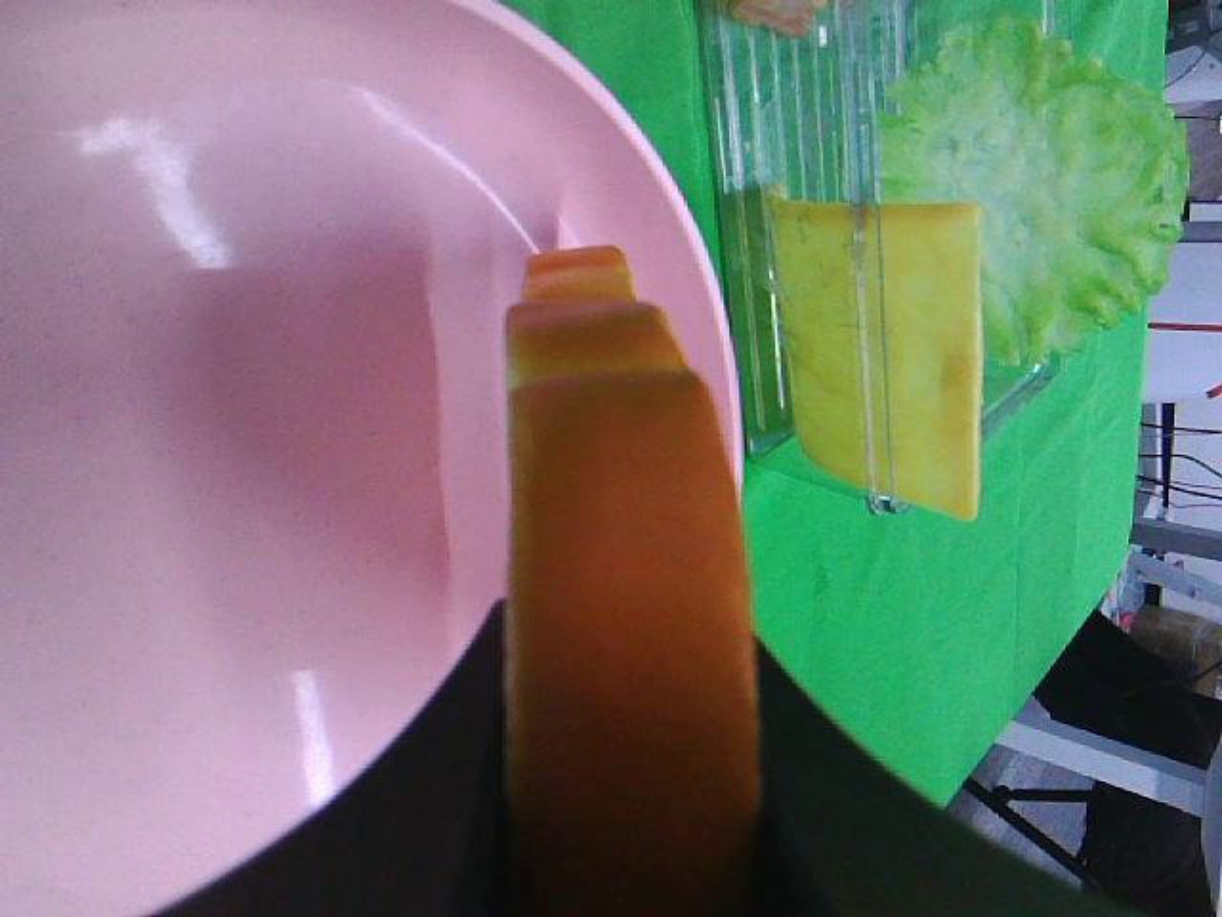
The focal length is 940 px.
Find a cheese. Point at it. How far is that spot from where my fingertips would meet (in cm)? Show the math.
Where the fingertips would meet: pixel (606, 664), depth ≈ 12.1 cm
Cheese: pixel (919, 386), depth ≈ 23.6 cm
Forward = object depth - fingertip depth = 23.6 - 12.1 = 11.5 cm
Right of the fingertips ≈ 7.8 cm
Down from the fingertips ≈ -3.9 cm
Straight-line distance = √(forward² + right² + down²) = √(11.5² + 7.8² + (-3.9)²) = 14.4 cm
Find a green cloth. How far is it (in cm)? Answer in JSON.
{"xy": [919, 621], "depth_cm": 39.8}
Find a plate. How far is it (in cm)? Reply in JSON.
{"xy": [277, 205], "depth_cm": 16.1}
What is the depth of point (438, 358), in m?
0.192
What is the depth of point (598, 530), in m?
0.072
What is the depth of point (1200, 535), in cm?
222.8
